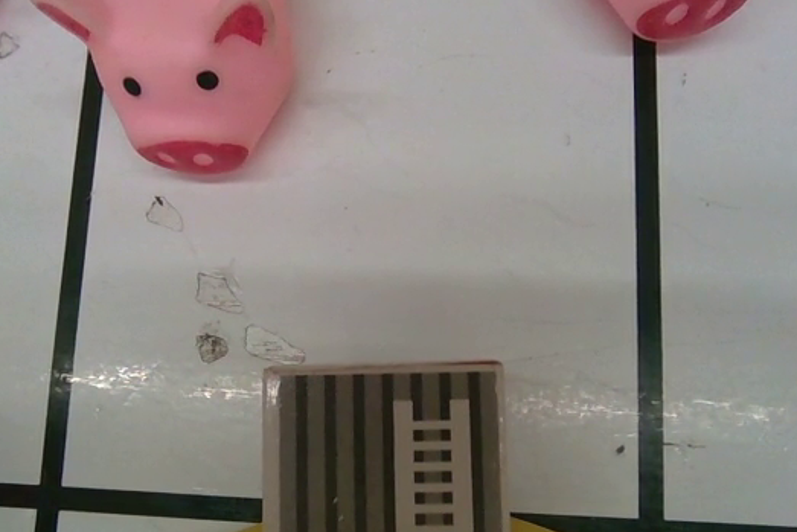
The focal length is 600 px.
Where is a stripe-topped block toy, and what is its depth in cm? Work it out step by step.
Location: (386, 515)
Endpoints: (264, 507), (505, 503)
Size in the image = sqrt((505 - 264)^2 + (507 - 503)^2) = 241 px
Physical size: about 2.5 cm
Distance from the camera = focal length * physical size / size in the image = 600 * 2.5 / 241 = 6.2 cm
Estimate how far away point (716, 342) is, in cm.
9.8
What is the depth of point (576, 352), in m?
0.10
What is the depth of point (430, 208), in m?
0.10
